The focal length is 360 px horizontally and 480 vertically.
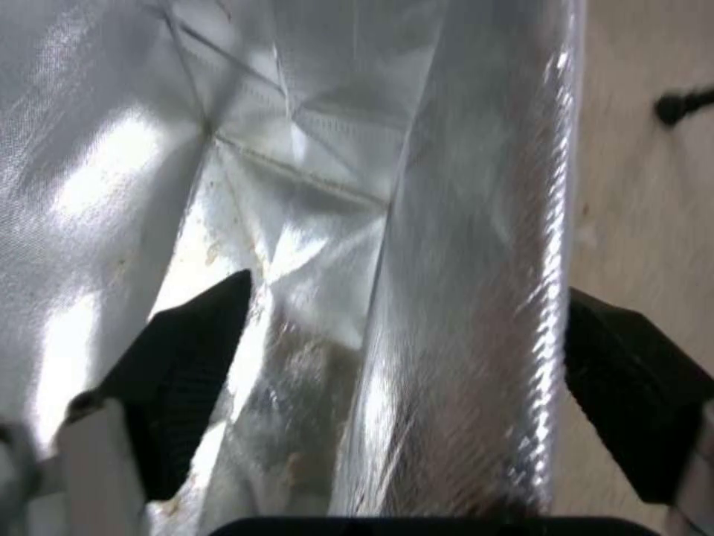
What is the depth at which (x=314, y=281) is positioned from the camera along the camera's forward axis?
1.079 feet

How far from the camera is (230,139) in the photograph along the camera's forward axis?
0.341 meters

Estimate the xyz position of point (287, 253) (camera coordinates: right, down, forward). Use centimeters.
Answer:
(-6.1, -1.1, 33.2)

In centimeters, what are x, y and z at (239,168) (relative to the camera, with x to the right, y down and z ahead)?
(-10.8, -7.2, 34.2)

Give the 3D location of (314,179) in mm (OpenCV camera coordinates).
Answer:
(-38, -64, 346)

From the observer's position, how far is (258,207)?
33.8 cm

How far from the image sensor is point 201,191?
1.081ft

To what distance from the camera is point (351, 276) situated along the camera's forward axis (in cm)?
33.2

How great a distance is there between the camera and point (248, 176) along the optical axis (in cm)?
34.2

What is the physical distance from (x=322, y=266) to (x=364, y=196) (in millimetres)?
64

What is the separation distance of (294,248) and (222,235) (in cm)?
6.5

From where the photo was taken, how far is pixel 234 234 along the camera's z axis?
1.079ft

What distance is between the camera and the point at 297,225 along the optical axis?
33.8 cm

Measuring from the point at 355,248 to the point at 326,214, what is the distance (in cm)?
3.6

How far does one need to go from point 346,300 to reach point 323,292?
0.022m

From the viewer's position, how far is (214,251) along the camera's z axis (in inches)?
12.66
